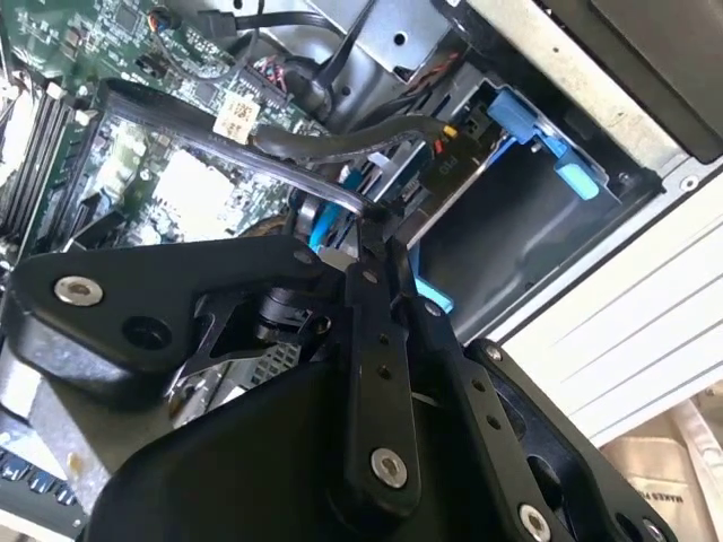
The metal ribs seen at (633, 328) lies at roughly 36.4 cm from the camera.
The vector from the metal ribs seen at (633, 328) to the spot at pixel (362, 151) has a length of 33.4 cm.
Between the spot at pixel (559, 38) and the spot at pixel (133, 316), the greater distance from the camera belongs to the spot at pixel (559, 38).
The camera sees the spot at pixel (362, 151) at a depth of 13.1 cm.
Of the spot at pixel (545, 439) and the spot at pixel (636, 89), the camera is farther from the spot at pixel (636, 89).
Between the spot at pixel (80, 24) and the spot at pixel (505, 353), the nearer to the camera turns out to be the spot at pixel (505, 353).
